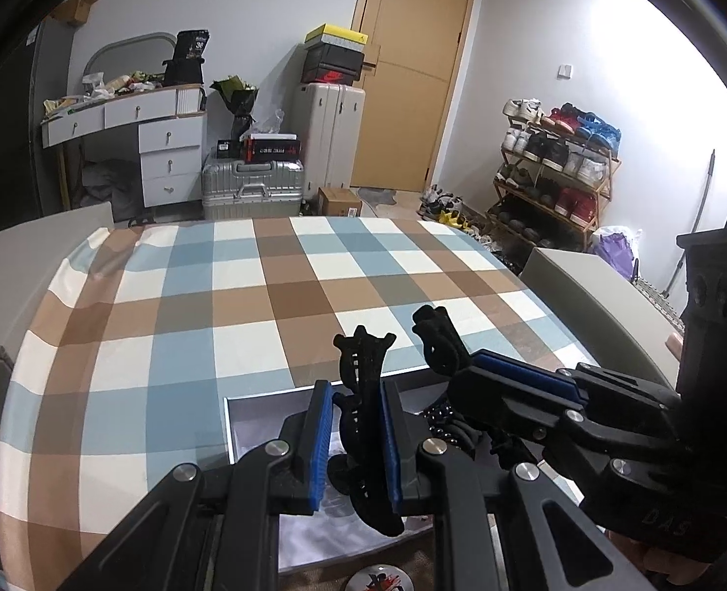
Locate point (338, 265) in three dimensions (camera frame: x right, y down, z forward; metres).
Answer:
(-0.033, -0.040, 0.402)

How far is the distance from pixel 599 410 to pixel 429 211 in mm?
1876

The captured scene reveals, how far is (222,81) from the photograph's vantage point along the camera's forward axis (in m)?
1.221

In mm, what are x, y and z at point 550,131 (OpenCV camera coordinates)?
(959, -857, 1180)

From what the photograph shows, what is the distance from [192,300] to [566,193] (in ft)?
5.126

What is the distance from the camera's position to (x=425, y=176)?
2.404 m

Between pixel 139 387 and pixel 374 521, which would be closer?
pixel 374 521

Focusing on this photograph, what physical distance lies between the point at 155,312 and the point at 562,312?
0.604 metres

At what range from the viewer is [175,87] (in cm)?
97.5

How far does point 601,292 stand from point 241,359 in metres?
0.576

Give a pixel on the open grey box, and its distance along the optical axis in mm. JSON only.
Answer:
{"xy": [257, 421], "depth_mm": 165}

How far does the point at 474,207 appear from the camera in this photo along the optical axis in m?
2.107

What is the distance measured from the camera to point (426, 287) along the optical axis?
398mm

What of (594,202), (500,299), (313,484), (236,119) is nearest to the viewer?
(313,484)

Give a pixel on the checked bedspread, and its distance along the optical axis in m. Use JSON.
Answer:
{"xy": [236, 294], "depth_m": 0.317}

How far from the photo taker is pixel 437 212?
1.830 m

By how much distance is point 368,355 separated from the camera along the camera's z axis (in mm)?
129

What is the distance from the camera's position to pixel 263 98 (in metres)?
1.558

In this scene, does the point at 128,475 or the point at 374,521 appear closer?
the point at 374,521
